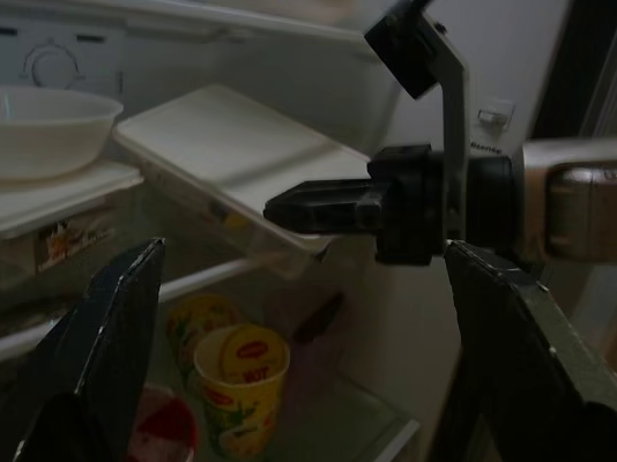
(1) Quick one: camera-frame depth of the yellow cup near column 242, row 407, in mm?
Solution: 399 millimetres
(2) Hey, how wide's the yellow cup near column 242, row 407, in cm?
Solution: 7.2 centimetres
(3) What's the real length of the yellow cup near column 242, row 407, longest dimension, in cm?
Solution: 11.6 centimetres
